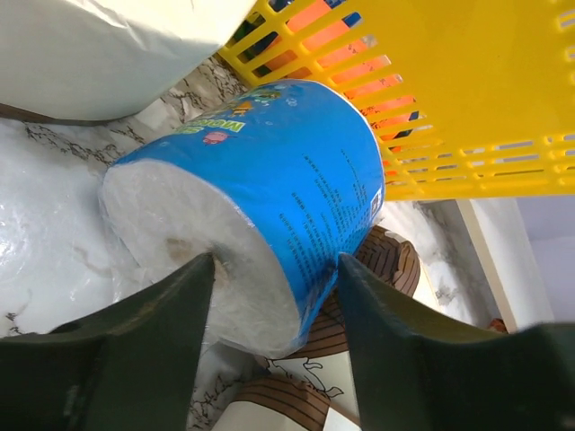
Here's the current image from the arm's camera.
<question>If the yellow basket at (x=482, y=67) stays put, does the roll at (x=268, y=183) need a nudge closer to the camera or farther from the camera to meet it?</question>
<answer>farther</answer>
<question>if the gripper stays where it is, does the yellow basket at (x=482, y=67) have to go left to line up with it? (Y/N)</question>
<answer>Y</answer>
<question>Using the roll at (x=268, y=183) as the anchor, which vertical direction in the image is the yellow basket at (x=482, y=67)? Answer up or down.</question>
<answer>up</answer>
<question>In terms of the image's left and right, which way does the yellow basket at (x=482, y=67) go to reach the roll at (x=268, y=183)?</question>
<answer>left</answer>
